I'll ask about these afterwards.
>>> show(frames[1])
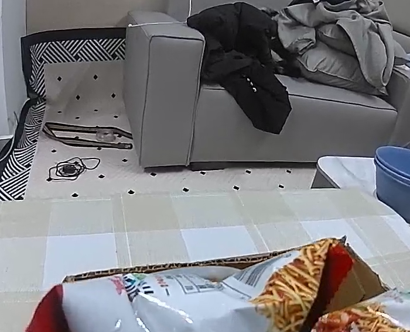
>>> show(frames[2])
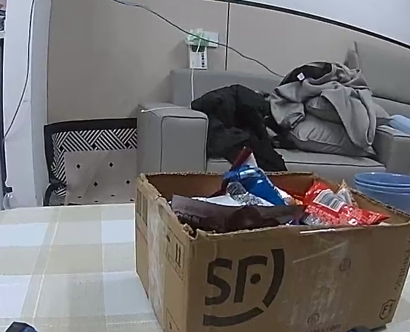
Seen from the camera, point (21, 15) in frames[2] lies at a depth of 1.5 metres.
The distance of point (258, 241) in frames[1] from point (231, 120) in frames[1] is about 1.2 metres.
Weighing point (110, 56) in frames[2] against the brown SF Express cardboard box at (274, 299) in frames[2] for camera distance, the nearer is the brown SF Express cardboard box at (274, 299) in frames[2].
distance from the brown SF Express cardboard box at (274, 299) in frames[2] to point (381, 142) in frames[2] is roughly 2.3 metres
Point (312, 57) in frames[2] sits 2.7 metres from the camera.
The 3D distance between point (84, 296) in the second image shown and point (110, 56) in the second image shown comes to 2.1 metres.
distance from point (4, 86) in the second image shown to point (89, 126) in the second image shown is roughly 0.8 metres
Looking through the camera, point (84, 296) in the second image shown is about 0.3 metres away.
